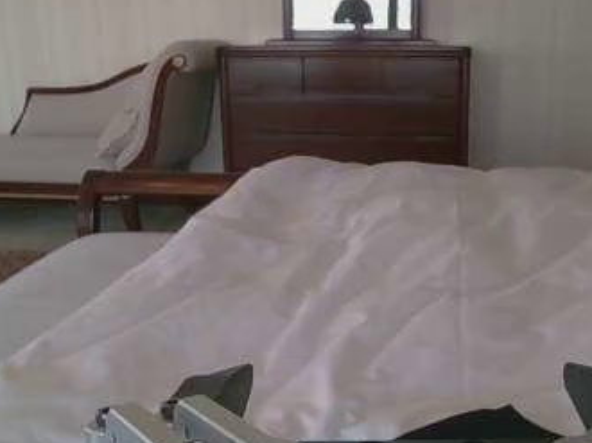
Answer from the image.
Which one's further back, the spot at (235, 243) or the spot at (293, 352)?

the spot at (235, 243)

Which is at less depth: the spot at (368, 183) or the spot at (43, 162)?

the spot at (368, 183)

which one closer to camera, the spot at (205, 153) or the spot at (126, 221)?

the spot at (126, 221)

